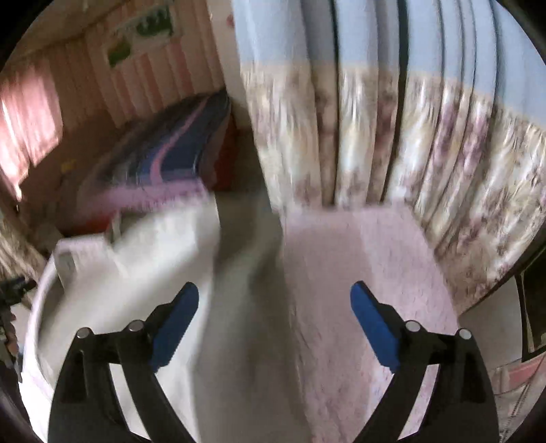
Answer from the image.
**Straight-line distance, the spot at pixel (254,46) to the pink fuzzy cloth at (358,266)?**
341 millimeters.

**Taking depth into account, what's the distance between the spot at pixel (402,342) and the spot at pixel (327,286)?**
210 millimeters.

**The spot at pixel (193,106) is it farther from camera than the spot at pixel (327,98)? True or false?**
True.

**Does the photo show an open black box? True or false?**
False.

